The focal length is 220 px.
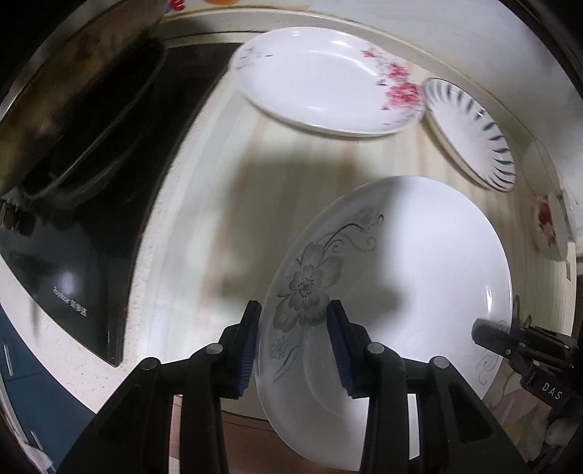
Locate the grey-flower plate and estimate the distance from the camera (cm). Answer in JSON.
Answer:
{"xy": [419, 277], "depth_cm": 15.8}

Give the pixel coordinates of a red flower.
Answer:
(548, 226)

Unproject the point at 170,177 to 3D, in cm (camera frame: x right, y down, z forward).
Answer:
(-13.0, -7.3, 20.4)

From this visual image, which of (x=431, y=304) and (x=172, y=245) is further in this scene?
(x=172, y=245)

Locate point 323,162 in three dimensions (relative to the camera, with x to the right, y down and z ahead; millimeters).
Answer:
(31, -89, 225)

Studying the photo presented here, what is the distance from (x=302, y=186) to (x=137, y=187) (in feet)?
0.594

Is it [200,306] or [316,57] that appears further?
[316,57]

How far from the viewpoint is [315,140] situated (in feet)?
0.758

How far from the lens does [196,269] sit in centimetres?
19.5

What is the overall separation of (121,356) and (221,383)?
205 millimetres

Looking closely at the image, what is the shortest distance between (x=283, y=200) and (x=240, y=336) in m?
0.151

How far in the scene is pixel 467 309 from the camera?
0.151 meters

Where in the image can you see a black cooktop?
(84, 255)

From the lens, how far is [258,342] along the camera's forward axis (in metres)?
0.096

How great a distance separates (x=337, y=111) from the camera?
0.243 meters

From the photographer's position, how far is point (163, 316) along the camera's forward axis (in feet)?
0.599

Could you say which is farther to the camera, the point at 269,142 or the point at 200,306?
the point at 269,142

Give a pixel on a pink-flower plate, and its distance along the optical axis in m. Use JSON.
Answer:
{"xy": [328, 80], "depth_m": 0.253}

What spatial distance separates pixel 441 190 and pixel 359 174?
0.117 m

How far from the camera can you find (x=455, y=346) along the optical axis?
0.489 ft

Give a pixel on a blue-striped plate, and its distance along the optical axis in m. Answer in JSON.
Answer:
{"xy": [470, 131], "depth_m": 0.274}

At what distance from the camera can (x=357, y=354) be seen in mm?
74
